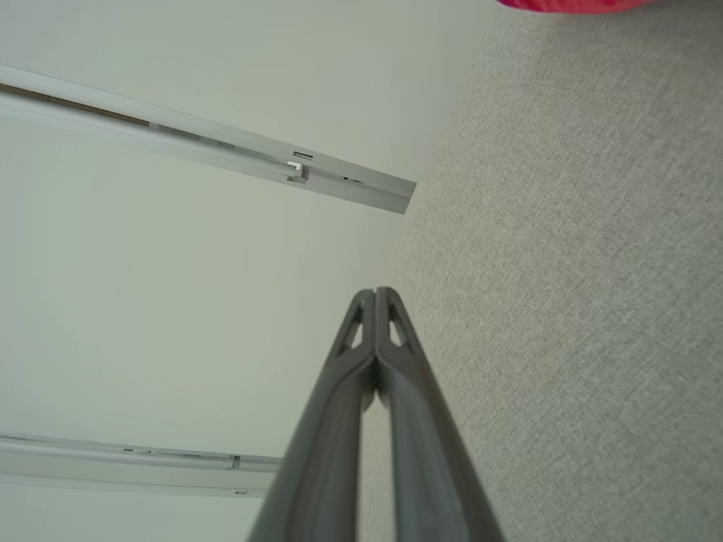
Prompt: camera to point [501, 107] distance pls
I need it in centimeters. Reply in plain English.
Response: From the viewpoint of this photo, point [501, 107] is 26.0 centimeters away.

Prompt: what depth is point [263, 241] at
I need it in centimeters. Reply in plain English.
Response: The distance between the lens and point [263, 241] is 79.1 centimeters.

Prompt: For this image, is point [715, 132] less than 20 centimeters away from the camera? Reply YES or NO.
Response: YES

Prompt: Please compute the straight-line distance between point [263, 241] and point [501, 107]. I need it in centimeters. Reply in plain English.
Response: The vector from point [263, 241] to point [501, 107] has a length of 61.6 centimeters.

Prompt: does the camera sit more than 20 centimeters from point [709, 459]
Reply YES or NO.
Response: NO

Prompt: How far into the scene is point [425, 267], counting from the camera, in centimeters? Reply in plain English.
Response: From the viewpoint of this photo, point [425, 267] is 31.7 centimeters away.

